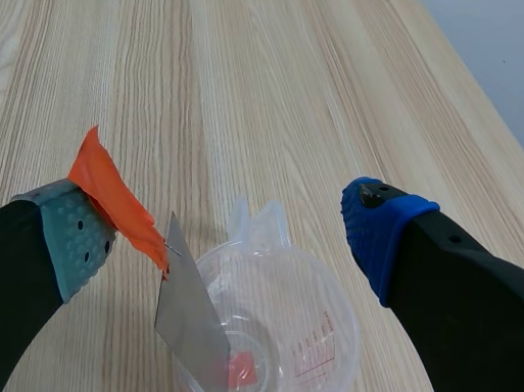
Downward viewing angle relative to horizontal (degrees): 54
